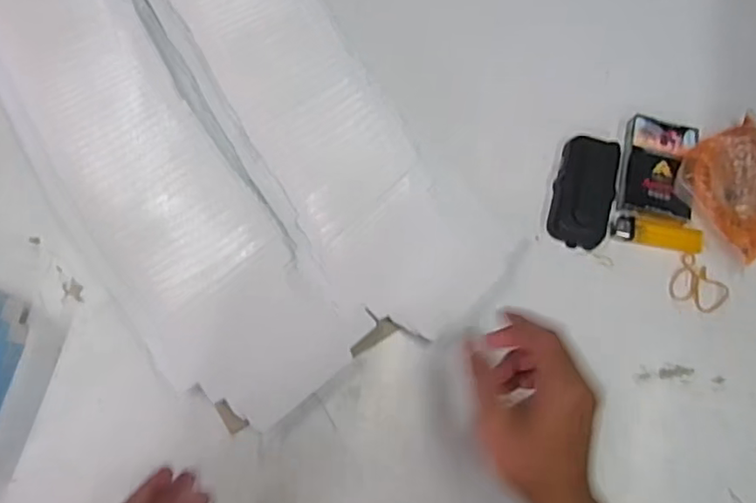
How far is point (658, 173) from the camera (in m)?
0.547
